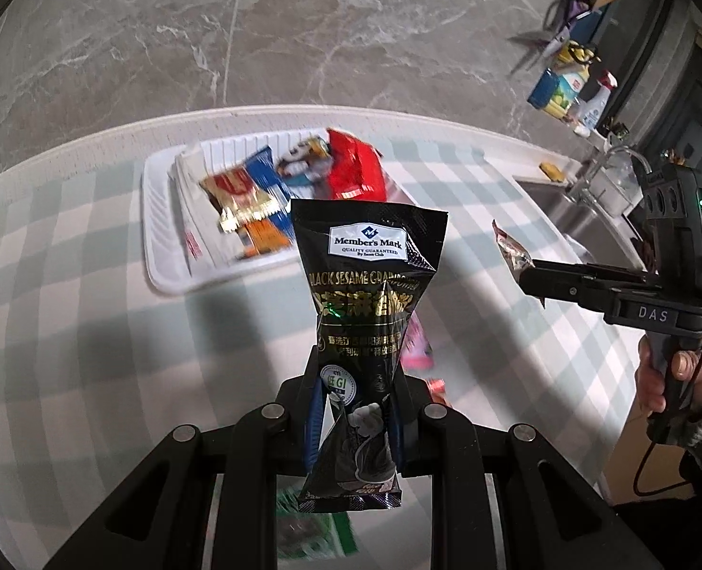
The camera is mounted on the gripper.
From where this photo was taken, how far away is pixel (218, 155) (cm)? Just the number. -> 33.1
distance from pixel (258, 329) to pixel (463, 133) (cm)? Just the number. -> 61.6
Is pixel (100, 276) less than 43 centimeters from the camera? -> Yep.
